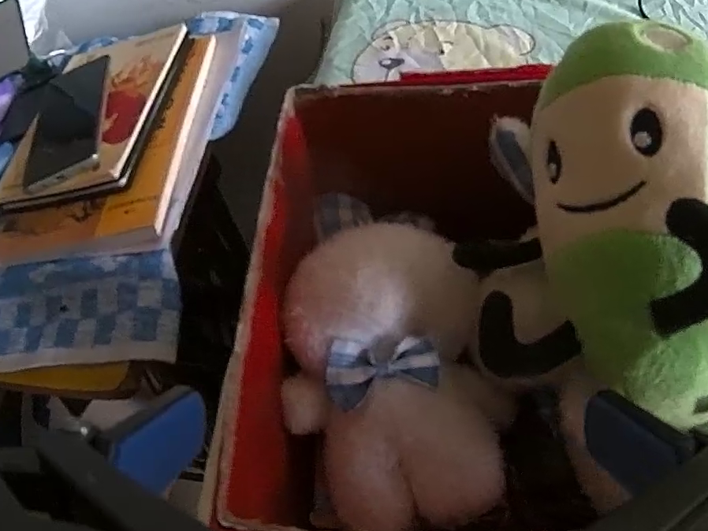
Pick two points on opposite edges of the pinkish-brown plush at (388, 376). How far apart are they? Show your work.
Actual size ≈ 11.2 cm
Opposite edges: (347, 229), (430, 524)
Size in the image = √((430 − 347)² + (524 − 229)²) = 306 px
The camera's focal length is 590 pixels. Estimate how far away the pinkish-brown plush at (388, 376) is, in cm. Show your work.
Distance = focal length × actual size ÷ size in the image = 590 × 11.2 ÷ 306 = 21.6 cm
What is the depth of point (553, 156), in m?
0.170
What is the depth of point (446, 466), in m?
0.195
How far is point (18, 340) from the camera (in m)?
0.354
